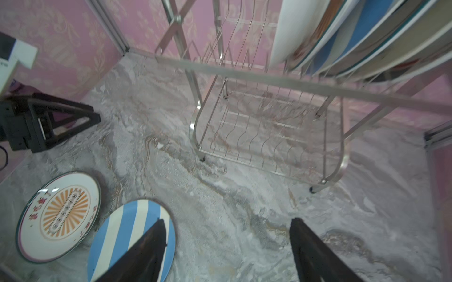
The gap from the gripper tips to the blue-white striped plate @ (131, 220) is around 41.9 cm.
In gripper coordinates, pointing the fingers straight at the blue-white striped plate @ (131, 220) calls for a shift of 24.1 cm left and 27.0 cm down.
